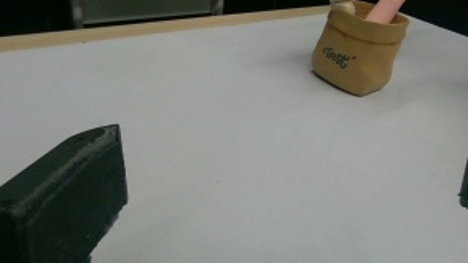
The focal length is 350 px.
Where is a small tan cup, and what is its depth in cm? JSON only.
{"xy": [360, 43], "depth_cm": 32.8}
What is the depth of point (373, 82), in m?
0.35
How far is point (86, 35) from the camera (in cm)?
43.9
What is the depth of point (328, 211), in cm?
21.6
